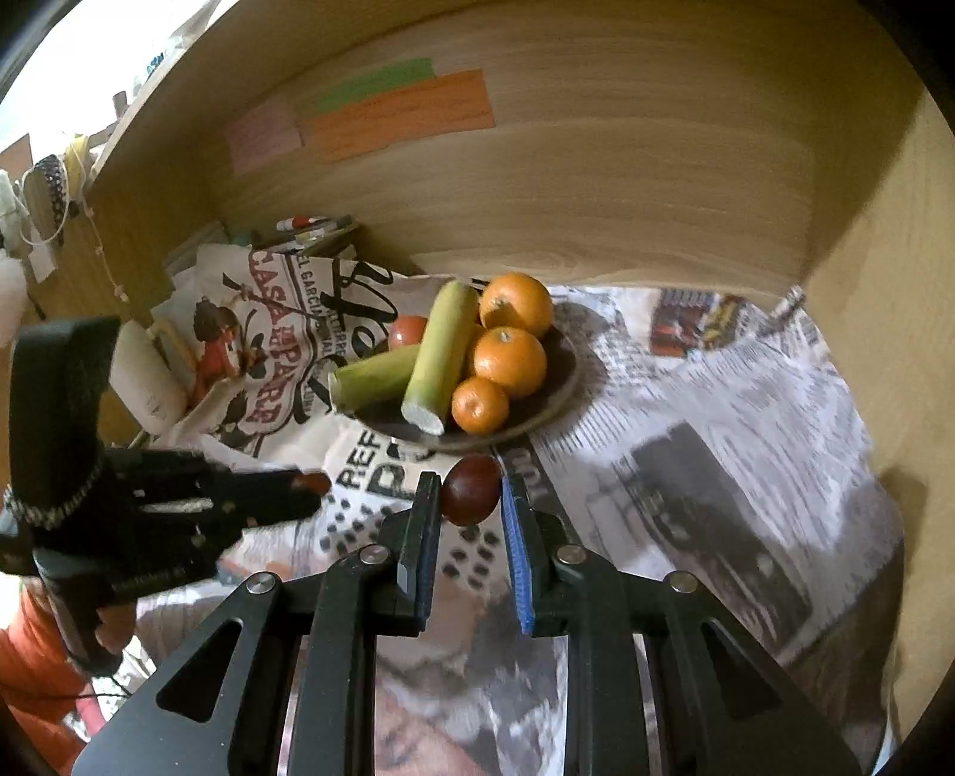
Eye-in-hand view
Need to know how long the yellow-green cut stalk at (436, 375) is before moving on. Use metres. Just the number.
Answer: 0.115
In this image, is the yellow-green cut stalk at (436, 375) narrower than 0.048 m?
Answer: Yep.
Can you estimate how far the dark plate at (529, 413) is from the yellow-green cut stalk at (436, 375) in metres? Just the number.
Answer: 0.070
